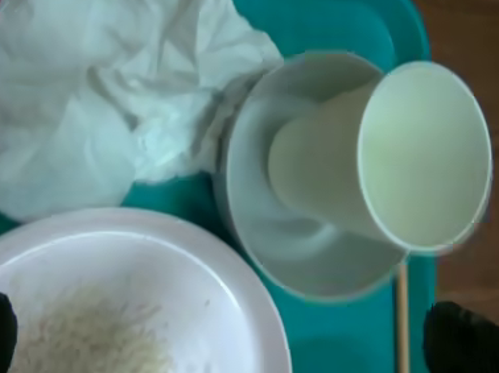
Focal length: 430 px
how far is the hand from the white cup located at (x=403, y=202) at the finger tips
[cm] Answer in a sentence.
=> I'd put it at 12.6 centimeters.
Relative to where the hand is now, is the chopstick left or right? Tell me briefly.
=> Going by the photo, right.
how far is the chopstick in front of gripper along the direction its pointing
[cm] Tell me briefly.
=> Still 12.8 centimeters.
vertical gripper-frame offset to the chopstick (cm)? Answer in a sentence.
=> The chopstick is 16.0 centimeters down.
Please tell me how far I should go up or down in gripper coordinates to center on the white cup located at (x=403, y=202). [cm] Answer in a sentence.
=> You'd move 2.6 centimeters down.
